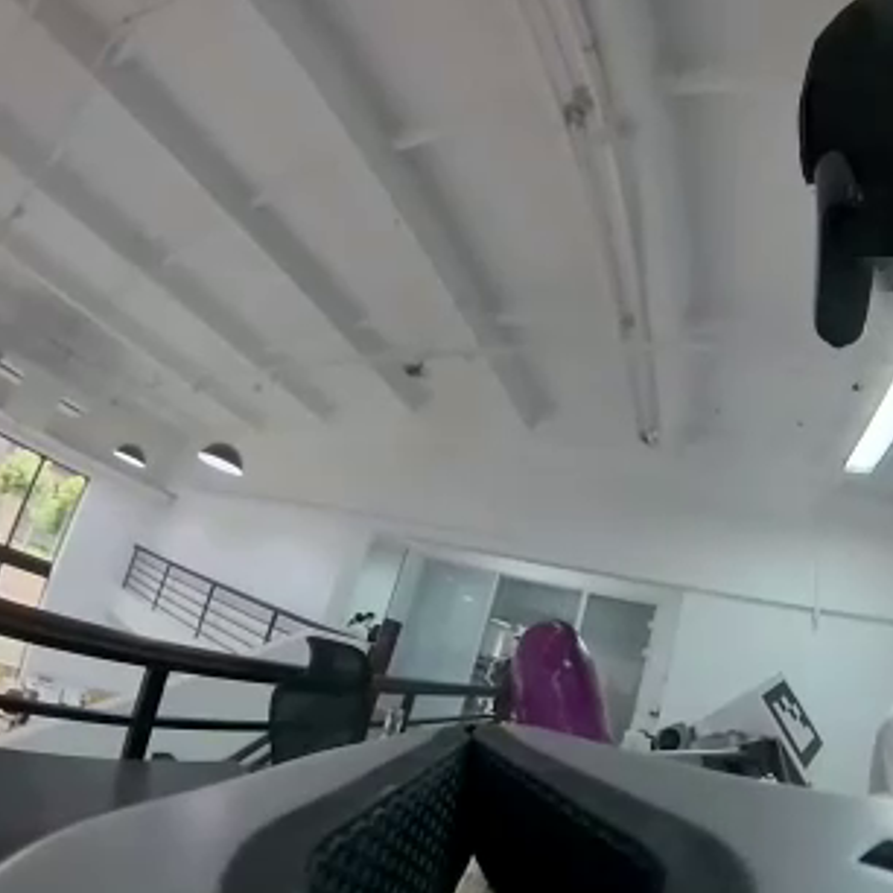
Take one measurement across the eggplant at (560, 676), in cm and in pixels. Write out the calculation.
Actual size ≈ 4.9 cm
Edge pixels: (505, 664), (599, 685)
Apparent size = √((599 - 505)² + (685 - 664)²) = 96 px
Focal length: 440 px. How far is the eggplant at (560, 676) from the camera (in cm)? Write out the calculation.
Depth = focal length · actual size / apparent size = 440 · 4.9 / 96 = 22.5 cm
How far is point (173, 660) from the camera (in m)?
1.072
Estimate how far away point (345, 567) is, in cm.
523.5
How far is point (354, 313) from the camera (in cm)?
394.6
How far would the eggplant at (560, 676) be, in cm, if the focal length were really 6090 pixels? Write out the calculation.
Depth = focal length · actual size / apparent size = 6090 · 4.9 / 96 = 310.8 cm
